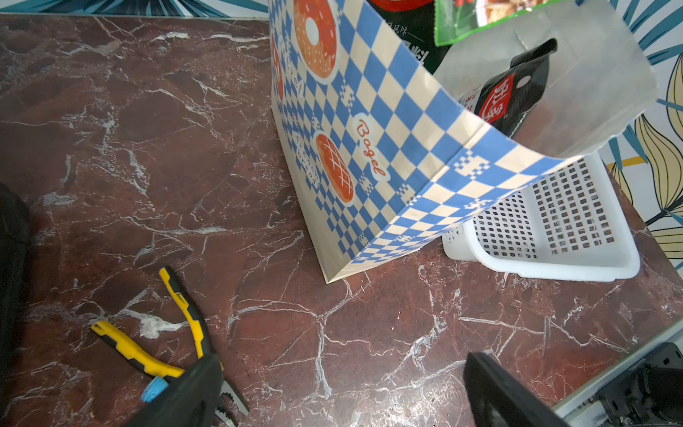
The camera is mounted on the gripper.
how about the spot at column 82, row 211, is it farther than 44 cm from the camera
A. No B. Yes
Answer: A. No
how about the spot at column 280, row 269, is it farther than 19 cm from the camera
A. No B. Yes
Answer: B. Yes
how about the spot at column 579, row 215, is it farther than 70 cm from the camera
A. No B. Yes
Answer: A. No
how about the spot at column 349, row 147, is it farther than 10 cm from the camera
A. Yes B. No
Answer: A. Yes
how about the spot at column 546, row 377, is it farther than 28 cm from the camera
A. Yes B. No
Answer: A. Yes
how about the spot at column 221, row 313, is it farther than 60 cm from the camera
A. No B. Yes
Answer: A. No
